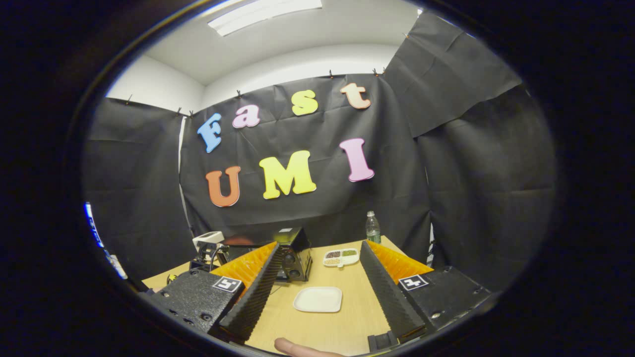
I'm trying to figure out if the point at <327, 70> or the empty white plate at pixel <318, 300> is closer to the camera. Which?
empty white plate at pixel <318, 300>
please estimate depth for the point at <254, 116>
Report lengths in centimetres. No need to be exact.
106
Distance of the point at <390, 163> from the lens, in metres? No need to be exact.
0.97
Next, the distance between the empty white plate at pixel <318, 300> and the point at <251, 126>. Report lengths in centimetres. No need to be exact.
124
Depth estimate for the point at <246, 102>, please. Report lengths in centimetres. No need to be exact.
107
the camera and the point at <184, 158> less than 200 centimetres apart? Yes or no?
Yes.
